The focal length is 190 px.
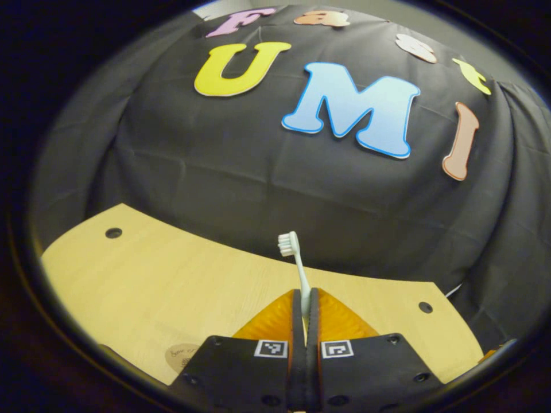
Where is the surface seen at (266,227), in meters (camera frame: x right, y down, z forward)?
(-0.033, 0.080, 0.619)

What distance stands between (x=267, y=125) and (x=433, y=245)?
0.841 metres

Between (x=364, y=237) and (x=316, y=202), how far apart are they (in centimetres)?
22.8

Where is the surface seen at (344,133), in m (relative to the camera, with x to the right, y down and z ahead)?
(0.211, -0.269, 0.515)

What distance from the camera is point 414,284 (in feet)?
1.425

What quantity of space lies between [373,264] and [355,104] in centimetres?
66.5

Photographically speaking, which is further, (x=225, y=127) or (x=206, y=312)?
(x=225, y=127)

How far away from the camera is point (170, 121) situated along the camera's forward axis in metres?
0.593

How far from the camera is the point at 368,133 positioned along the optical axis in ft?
1.609

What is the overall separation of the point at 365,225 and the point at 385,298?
29.4 centimetres

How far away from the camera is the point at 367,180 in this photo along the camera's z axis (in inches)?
21.35

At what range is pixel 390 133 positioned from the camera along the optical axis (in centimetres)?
46.9

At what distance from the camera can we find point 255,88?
0.534 m

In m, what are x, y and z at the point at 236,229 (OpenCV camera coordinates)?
(-0.140, 0.091, 0.634)

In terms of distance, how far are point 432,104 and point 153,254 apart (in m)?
1.064

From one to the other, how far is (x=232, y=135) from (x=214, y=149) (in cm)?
8.4

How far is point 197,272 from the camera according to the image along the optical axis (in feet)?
1.250

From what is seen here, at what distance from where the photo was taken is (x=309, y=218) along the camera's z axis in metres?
0.593

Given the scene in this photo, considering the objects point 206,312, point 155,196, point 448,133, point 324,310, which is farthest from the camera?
point 155,196

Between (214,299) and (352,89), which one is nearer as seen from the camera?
(214,299)

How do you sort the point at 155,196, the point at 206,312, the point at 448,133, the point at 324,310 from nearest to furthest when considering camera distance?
the point at 324,310 < the point at 206,312 < the point at 448,133 < the point at 155,196

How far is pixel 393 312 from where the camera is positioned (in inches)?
12.57

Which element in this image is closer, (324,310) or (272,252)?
(324,310)
